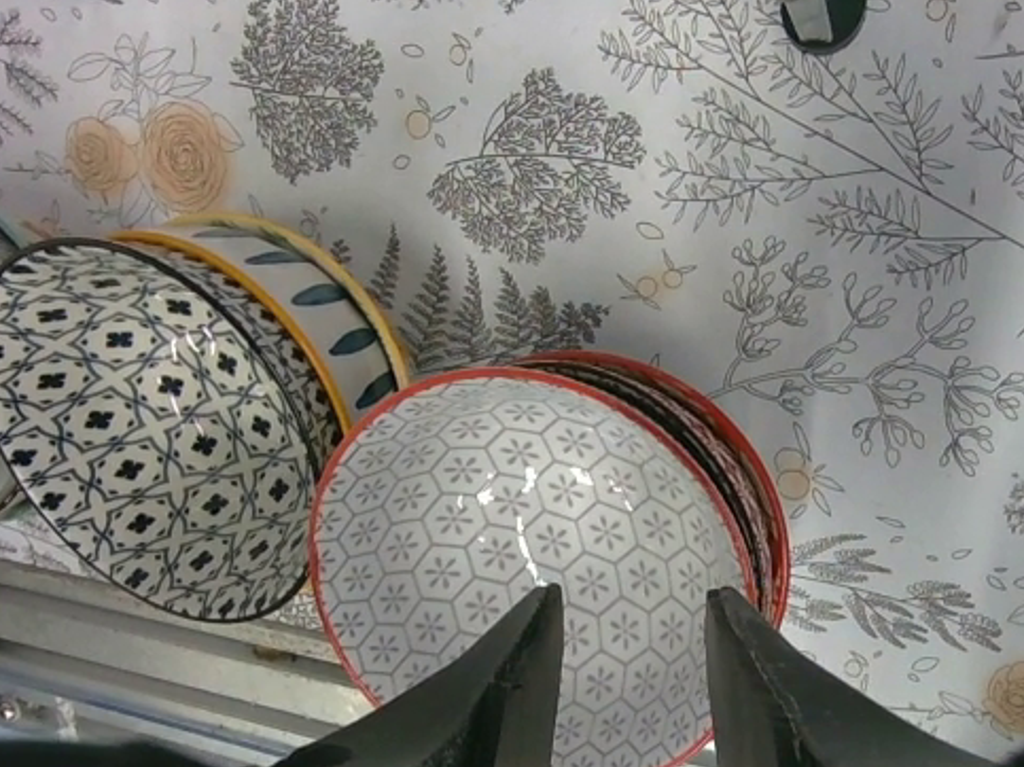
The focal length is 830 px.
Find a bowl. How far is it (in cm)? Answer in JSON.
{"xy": [143, 422], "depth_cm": 27.3}
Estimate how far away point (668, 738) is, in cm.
21.6
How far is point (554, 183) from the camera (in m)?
0.271
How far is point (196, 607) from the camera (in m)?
0.255
